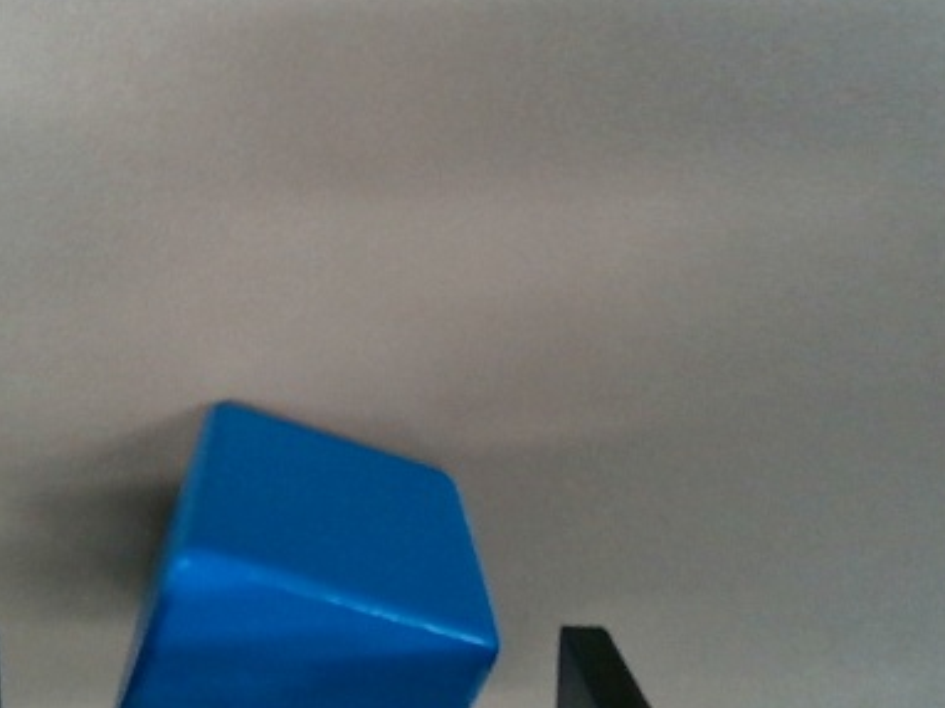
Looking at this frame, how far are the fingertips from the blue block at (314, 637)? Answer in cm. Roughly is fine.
3
